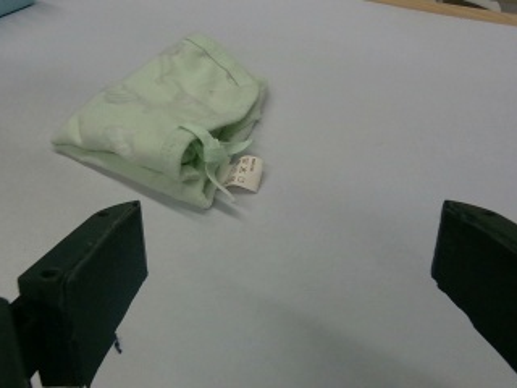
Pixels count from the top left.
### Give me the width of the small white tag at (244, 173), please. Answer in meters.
0.017 m

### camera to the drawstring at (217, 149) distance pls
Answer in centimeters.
17.4 cm

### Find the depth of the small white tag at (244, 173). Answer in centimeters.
19.1 cm

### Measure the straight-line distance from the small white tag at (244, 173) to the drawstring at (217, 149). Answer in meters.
0.024 m

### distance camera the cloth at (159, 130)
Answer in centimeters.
17.7 cm

